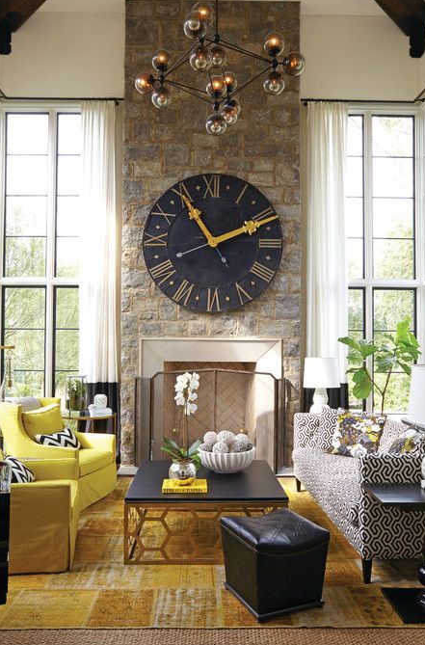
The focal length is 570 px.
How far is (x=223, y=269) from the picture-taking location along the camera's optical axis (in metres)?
6.16

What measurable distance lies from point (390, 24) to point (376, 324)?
11.4ft

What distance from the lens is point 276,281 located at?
621 centimetres

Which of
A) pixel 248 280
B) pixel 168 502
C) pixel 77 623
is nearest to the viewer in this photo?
pixel 77 623

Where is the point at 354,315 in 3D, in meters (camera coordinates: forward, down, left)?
(6.76, -0.08, -1.68)

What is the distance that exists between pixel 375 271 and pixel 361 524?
4.07 m

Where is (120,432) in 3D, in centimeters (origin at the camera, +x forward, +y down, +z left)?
(616, 119, 99)

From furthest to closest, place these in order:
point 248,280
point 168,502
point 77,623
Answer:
point 248,280 > point 168,502 > point 77,623

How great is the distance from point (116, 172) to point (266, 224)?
1.85m

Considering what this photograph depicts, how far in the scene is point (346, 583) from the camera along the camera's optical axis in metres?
3.27

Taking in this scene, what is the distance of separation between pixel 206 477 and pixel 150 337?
2.41 m

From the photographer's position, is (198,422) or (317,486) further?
(198,422)

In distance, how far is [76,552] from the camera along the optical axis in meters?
3.71

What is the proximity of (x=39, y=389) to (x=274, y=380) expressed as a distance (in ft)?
8.99

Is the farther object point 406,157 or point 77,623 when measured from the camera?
point 406,157

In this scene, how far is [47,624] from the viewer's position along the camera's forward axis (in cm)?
276

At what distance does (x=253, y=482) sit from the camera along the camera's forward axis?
3.87 m

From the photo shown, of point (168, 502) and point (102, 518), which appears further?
point (102, 518)

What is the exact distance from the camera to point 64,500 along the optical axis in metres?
3.38

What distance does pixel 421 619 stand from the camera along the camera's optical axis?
284cm

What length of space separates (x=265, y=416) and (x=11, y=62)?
16.1 feet

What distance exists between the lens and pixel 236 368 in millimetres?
6394

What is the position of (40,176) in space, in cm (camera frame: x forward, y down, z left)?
(673, -171, 202)
